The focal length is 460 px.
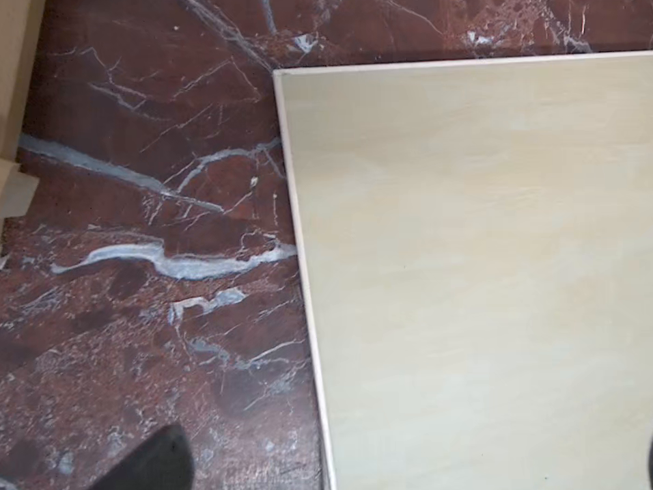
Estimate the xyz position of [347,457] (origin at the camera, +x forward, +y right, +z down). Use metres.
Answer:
(0.263, 0.014, 0.105)

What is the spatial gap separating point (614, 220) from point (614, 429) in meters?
0.133

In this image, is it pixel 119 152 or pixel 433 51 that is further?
pixel 433 51

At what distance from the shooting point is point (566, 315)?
11.26 inches

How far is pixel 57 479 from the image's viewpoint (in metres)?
0.252

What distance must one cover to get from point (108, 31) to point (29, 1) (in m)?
0.035

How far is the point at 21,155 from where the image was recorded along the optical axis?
24.2cm

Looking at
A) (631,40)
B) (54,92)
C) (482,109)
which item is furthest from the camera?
(631,40)

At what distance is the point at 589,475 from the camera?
295 mm

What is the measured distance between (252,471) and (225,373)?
5.0 centimetres

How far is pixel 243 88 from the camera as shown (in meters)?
0.257

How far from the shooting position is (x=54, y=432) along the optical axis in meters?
0.250

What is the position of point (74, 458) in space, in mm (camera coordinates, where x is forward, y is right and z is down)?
(252, -111, 90)

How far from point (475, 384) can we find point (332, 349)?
94mm

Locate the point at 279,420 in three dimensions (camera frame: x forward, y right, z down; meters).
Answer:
(0.267, -0.021, 0.086)

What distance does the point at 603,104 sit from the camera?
0.278 meters

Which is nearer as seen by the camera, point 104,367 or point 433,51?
point 104,367

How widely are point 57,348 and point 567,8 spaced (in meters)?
0.356

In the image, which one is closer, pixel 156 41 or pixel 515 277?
pixel 156 41

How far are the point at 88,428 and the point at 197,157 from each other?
0.129 meters

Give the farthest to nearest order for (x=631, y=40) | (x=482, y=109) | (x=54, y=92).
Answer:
(x=631, y=40), (x=482, y=109), (x=54, y=92)

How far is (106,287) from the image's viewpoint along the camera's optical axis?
250 mm

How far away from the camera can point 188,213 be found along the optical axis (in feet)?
0.838
